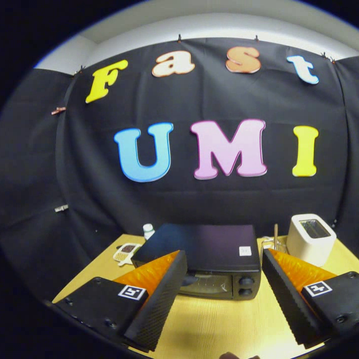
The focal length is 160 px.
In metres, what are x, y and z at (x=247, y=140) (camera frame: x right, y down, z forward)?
(0.338, -0.238, 0.771)

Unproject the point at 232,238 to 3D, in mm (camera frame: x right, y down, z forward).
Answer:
(139, 190, 410)

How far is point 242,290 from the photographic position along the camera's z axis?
29.8cm

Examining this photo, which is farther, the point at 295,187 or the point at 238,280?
the point at 295,187

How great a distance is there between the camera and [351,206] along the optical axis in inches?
23.03

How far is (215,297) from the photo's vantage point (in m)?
0.349

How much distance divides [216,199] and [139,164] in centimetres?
48.6

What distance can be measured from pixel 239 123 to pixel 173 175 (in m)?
0.475

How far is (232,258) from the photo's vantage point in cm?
32.0

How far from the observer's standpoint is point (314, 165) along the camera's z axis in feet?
2.297

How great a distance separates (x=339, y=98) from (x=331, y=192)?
2.587 ft

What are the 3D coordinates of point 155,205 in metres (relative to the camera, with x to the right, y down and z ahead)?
(-0.142, 0.170, 0.938)

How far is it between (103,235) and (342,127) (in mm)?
1854

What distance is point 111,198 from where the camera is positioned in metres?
0.966

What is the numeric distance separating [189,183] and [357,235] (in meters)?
1.206

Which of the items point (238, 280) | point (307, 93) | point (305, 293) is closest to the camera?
point (305, 293)

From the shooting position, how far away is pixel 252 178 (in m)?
0.797

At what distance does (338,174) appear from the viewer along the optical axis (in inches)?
26.08

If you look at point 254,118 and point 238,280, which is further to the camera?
point 254,118

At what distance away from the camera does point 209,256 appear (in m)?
0.345

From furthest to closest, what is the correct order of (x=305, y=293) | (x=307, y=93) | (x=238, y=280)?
(x=307, y=93) > (x=238, y=280) > (x=305, y=293)

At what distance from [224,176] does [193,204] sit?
0.813 ft

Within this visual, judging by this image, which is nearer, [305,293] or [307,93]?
[305,293]
